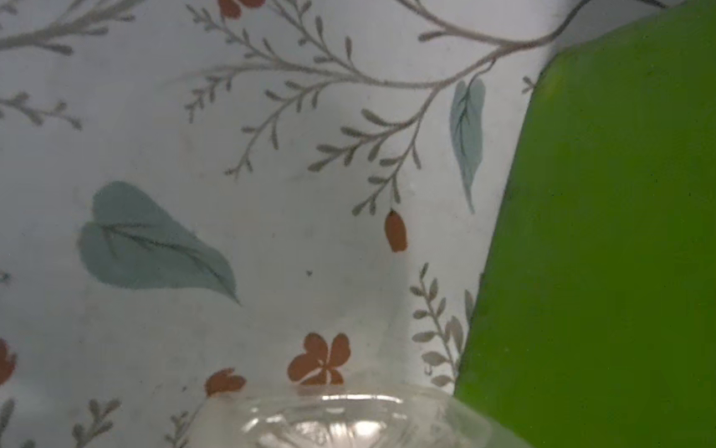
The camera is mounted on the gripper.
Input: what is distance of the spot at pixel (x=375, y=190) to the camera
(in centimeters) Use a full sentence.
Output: In camera coordinates, the spot at pixel (x=375, y=190) has a depth of 14.0 cm.
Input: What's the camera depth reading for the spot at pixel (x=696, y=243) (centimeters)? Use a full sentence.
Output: The depth of the spot at pixel (x=696, y=243) is 10.8 cm.
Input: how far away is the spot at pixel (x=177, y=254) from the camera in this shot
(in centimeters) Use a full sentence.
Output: The range from the camera to the spot at pixel (x=177, y=254) is 11.5 cm.
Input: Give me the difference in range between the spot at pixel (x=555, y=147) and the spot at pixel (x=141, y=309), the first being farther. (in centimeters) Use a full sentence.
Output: Along the optical axis, the spot at pixel (x=555, y=147) is offset behind the spot at pixel (x=141, y=309) by 3.9 cm.
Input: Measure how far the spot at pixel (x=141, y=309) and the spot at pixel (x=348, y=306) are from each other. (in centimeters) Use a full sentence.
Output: The 3D distance between the spot at pixel (x=141, y=309) and the spot at pixel (x=348, y=306) comes to 4.7 cm.
